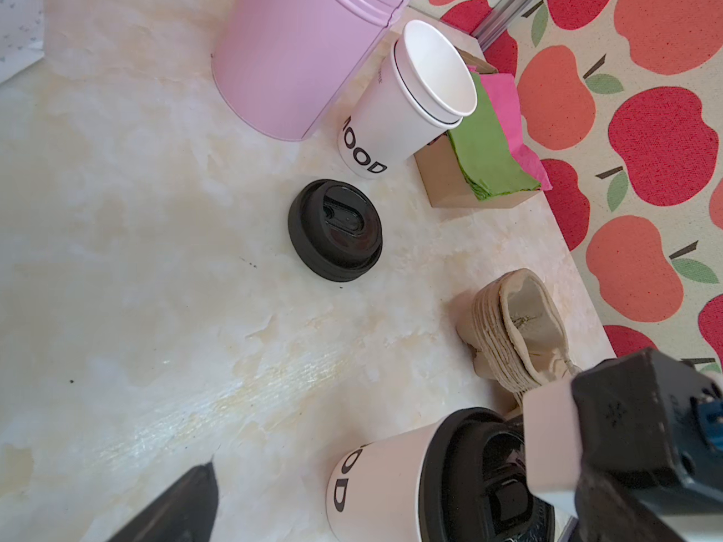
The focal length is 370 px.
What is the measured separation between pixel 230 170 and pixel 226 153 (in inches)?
0.55

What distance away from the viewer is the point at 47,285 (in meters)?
0.225

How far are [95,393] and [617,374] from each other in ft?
0.824

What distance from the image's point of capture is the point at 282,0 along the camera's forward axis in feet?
0.829

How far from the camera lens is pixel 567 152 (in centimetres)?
69.4

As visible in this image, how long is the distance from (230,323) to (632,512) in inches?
9.86

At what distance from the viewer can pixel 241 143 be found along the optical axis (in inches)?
12.94

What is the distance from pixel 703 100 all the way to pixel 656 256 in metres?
0.238

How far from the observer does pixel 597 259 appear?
0.686m

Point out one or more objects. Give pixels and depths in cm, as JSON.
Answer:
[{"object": "lidded takeout coffee", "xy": [377, 497], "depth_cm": 21.5}]

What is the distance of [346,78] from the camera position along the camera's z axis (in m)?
0.306

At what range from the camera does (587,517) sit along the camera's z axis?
8.5cm

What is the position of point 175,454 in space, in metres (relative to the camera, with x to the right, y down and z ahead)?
(-0.108, 0.101, 0.230)

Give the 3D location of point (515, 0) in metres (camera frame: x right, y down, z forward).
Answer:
(0.304, -0.496, 0.702)

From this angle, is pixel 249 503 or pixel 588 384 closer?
pixel 588 384

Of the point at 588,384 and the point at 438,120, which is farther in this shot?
the point at 438,120

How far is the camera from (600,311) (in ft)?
2.284

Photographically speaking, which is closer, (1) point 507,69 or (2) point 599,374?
(2) point 599,374
